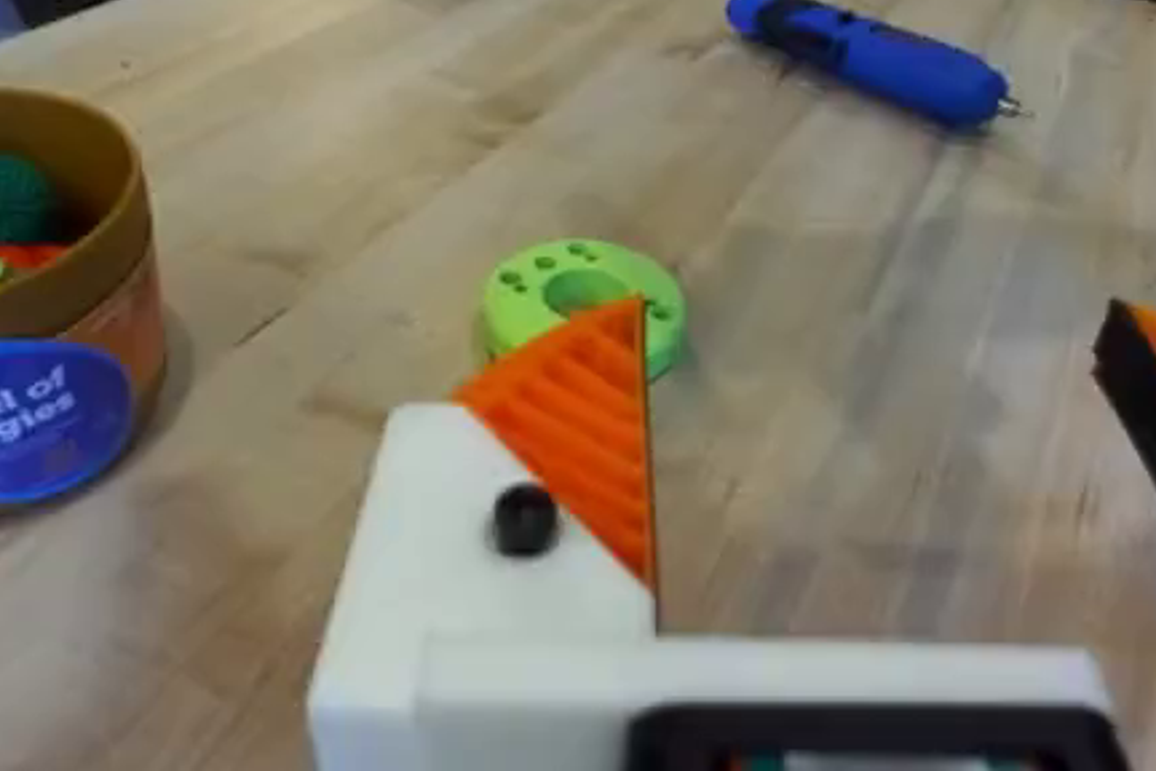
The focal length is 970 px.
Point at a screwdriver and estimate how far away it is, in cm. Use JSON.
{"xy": [919, 73], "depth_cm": 61.9}
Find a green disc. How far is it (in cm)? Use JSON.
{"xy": [563, 277], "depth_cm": 43.5}
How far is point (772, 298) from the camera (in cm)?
47.0
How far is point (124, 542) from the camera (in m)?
0.327
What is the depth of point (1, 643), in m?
0.295
